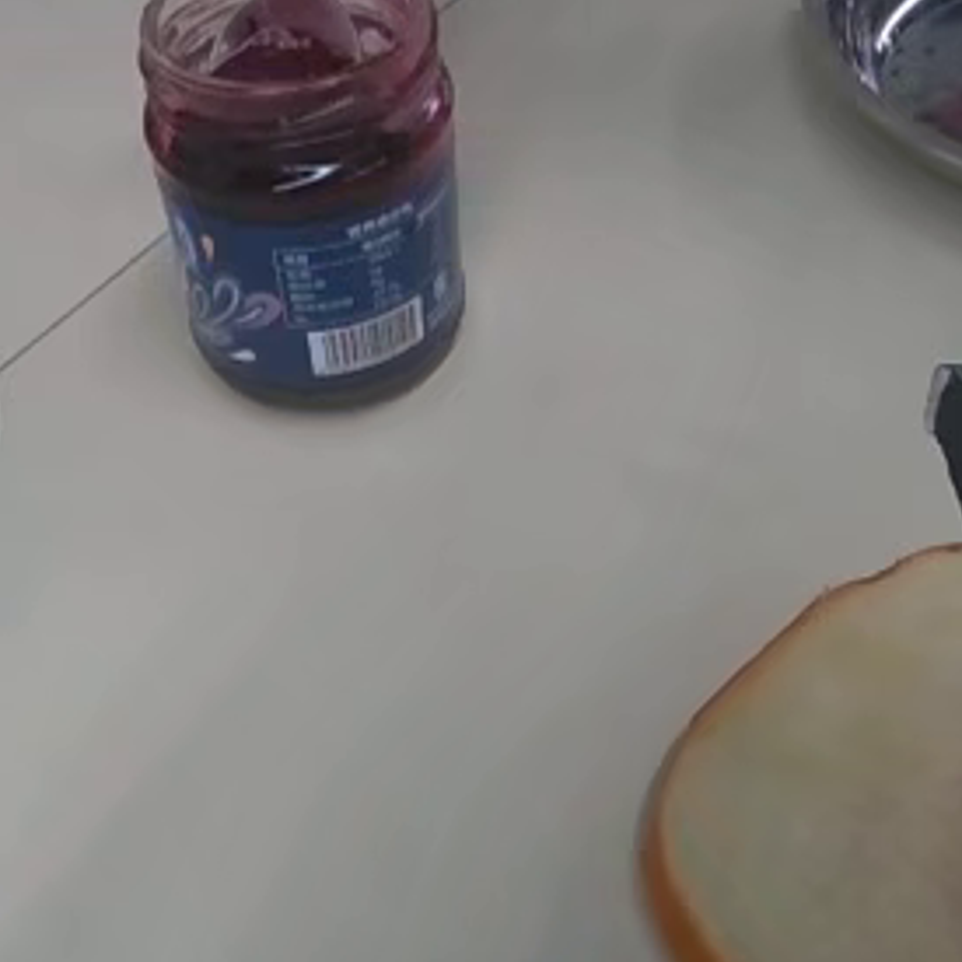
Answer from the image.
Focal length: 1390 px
Input: What's the range from the camera to the jam at (302, 159) in inches?
Output: 9.2 inches
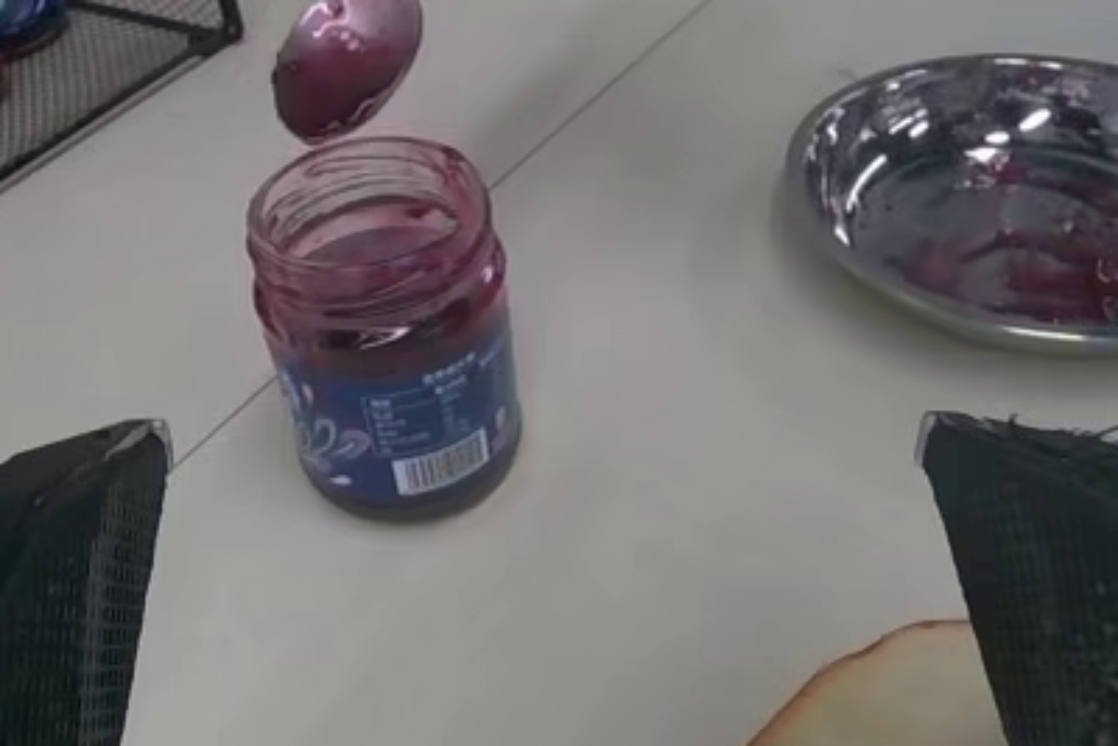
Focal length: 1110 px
Input: What's the range from the camera to the jam at (381, 266) in inches?
Output: 8.7 inches
